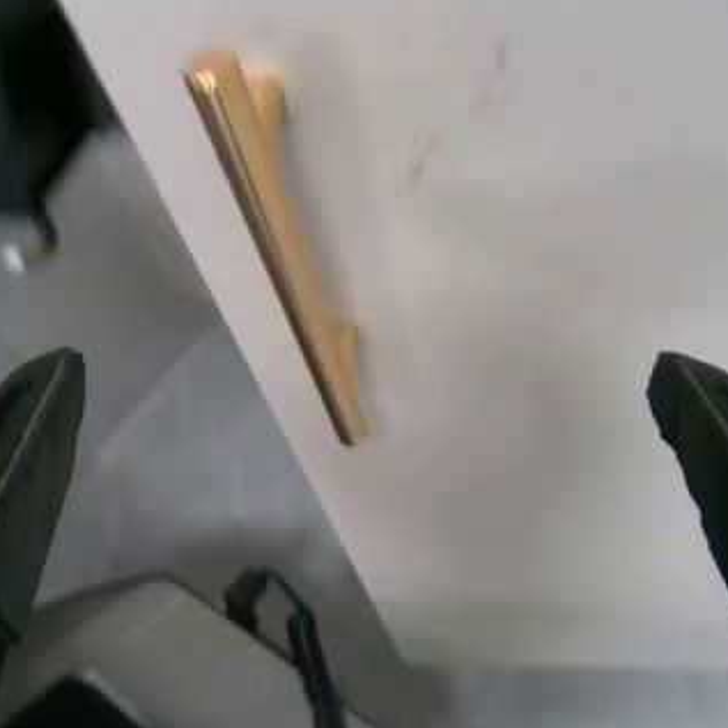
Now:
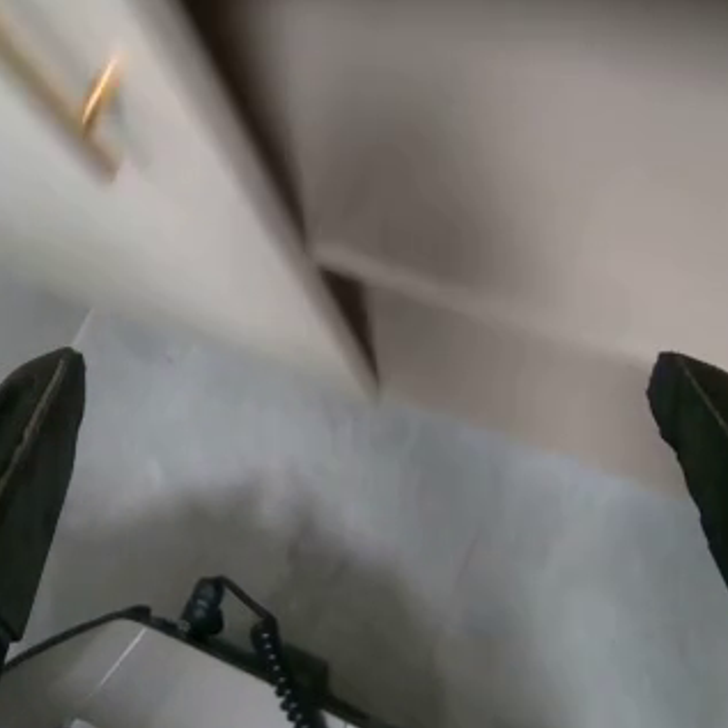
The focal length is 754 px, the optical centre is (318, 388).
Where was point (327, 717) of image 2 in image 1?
[348, 717]
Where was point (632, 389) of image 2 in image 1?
hidden
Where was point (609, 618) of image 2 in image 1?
[668, 719]
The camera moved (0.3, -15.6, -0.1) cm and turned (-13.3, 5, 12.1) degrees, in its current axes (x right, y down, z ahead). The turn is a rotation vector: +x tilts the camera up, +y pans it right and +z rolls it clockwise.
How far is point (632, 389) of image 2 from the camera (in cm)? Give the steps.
In image 1: hidden, so can't triangulate
Depth ≈ 64.5 cm
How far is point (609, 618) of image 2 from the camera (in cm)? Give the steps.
In image 1: (668, 719)
Lens distortion: small
Corrected for the turn = (668, 719) rotated by (13.3, -5, -12.1) degrees = (611, 455)
Parallax in y = 455 − 618 = -163 px
Pixels from centre = 455 − 388 = 67 px
Depth = (focal length × move down − pixels from centre × move ahead) ÷ parallax = (754 × (-15.6) − 67 × (-0.1)) ÷ (-163) = (-11762.4 − (-6.7)) ÷ (-163) = -11755.7 ÷ (-163) = 72.1 cm
